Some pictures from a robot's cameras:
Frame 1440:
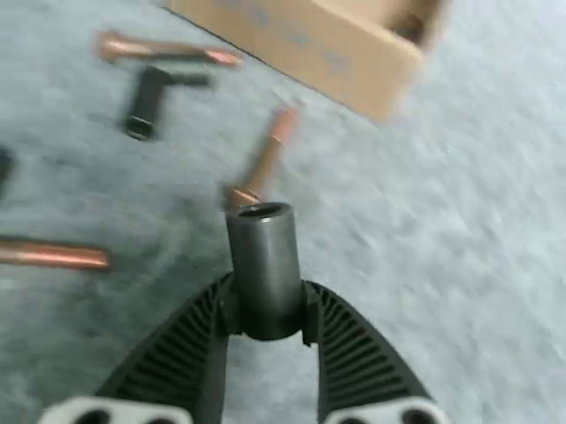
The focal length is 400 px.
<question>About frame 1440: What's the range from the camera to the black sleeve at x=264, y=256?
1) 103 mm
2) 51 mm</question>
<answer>1</answer>
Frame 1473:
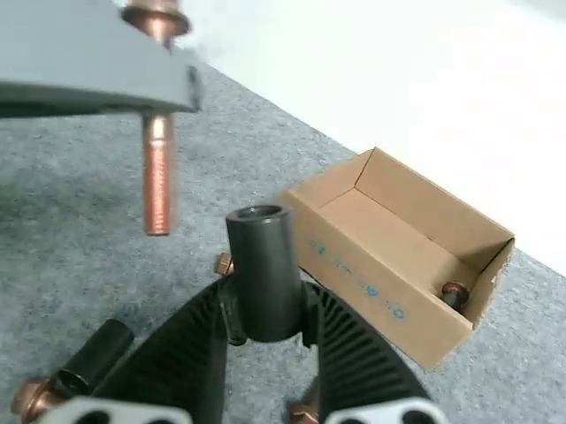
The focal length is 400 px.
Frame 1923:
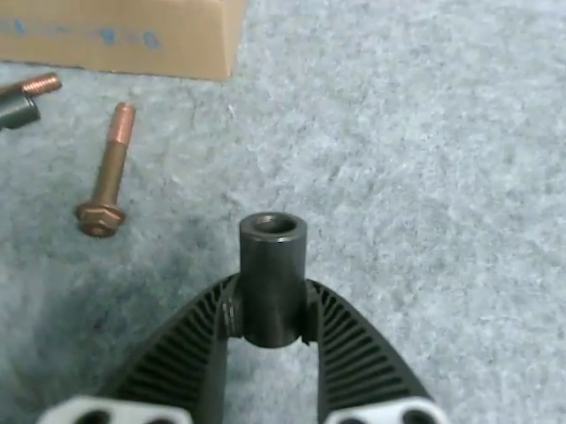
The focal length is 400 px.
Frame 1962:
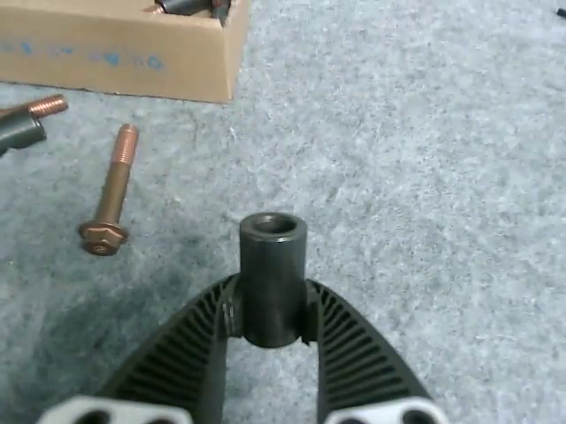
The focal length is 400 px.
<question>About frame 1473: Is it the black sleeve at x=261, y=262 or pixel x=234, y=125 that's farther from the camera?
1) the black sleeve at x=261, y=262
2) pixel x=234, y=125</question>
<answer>2</answer>
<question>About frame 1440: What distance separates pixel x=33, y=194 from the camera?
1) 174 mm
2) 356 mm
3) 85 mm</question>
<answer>1</answer>
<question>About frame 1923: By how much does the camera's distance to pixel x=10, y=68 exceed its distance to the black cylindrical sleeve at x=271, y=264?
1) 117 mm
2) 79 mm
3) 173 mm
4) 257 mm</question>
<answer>1</answer>
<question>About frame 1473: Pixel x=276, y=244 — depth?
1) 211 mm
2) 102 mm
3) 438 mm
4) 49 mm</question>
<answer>2</answer>
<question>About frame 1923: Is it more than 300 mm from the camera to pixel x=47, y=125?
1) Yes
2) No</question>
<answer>2</answer>
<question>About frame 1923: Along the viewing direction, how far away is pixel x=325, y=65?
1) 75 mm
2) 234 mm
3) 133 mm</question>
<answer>2</answer>
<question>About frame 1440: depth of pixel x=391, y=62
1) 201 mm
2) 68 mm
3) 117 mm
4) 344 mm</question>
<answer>1</answer>
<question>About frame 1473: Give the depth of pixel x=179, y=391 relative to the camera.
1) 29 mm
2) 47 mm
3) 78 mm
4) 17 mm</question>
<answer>3</answer>
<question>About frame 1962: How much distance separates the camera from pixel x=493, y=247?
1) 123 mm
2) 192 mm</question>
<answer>2</answer>
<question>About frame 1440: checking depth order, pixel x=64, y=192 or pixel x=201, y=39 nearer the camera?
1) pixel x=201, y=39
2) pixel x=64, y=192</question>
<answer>2</answer>
